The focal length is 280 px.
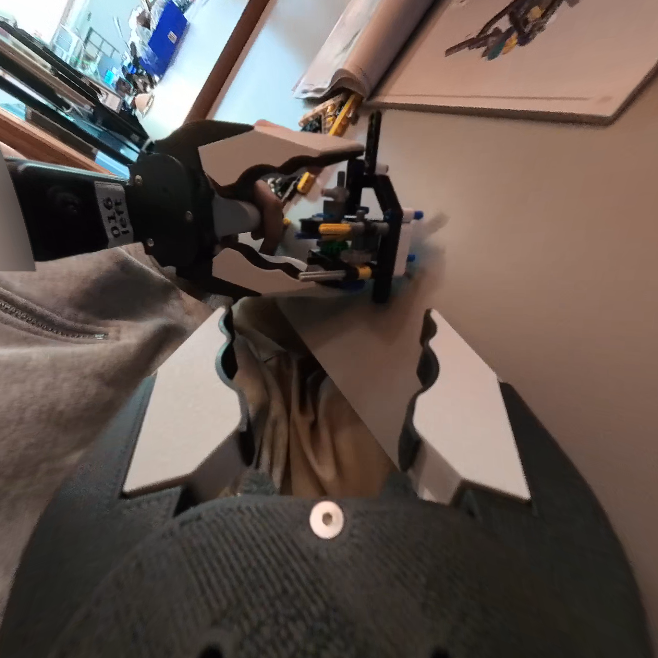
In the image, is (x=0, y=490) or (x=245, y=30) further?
(x=245, y=30)

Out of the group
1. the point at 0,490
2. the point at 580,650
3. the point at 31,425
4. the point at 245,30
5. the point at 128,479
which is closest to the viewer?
the point at 580,650

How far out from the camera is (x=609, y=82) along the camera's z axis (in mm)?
130

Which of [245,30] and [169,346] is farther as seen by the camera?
[245,30]

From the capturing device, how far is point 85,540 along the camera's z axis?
50 mm

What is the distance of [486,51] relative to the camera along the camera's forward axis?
18.2cm

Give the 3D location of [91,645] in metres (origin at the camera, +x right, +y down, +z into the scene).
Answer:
(-0.032, 0.043, 0.037)

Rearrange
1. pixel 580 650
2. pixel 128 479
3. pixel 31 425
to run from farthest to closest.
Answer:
pixel 31 425
pixel 128 479
pixel 580 650

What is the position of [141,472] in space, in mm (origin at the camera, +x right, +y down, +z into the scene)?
(-42, 32, 61)

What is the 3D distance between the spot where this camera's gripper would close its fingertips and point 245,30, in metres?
0.825

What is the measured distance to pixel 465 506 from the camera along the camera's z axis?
0.061 m

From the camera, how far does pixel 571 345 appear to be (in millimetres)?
114

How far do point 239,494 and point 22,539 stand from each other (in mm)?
150

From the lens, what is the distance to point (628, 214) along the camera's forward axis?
0.115m

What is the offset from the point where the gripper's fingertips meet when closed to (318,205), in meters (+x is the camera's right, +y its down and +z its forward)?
(-0.010, -0.101, 0.106)

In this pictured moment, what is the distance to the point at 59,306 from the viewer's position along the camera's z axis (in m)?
0.200

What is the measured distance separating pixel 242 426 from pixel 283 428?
0.186 m

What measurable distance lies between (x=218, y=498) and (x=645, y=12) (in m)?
0.267

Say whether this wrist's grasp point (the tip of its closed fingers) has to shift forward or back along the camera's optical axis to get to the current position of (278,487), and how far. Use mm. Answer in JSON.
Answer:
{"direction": "forward", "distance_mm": 63}

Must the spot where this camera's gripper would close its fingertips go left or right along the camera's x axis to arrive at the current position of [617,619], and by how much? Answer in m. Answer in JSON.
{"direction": "right", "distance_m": 0.044}

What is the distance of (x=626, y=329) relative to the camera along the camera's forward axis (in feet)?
0.345

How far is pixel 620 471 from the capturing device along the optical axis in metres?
0.096

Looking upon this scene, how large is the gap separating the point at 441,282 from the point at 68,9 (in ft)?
20.968

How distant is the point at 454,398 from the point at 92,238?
0.205 metres

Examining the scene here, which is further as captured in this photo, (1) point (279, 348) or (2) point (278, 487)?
(1) point (279, 348)

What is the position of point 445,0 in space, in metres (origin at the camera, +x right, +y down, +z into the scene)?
(0.094, -0.263, 0.221)
